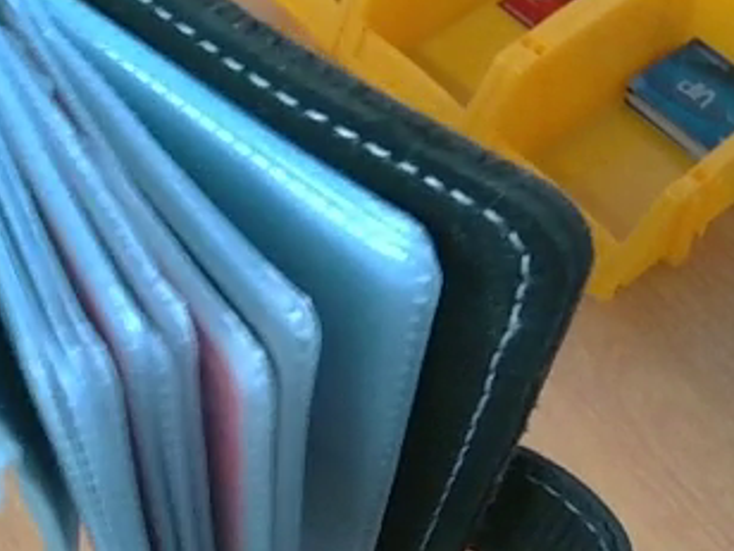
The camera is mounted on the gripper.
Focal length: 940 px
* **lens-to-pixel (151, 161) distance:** 8.1 cm.
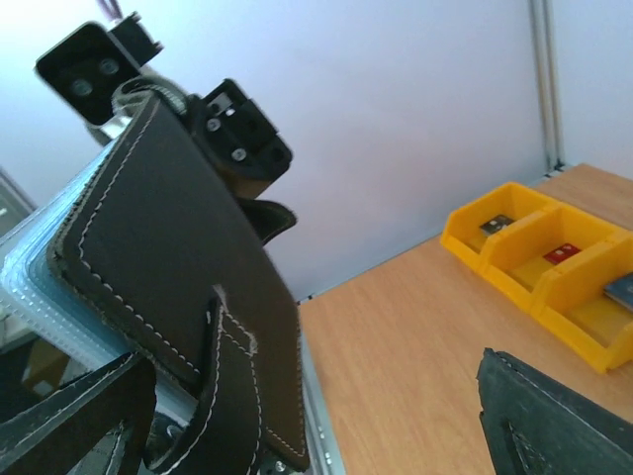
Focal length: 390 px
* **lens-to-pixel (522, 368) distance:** 7.9 cm.
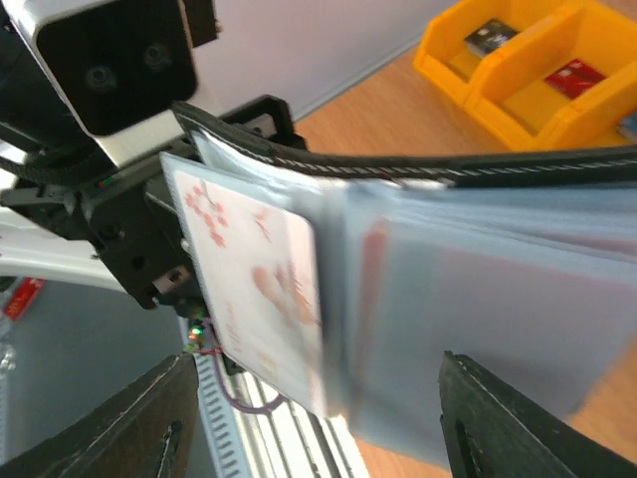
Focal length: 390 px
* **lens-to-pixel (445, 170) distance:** 8.2 cm.
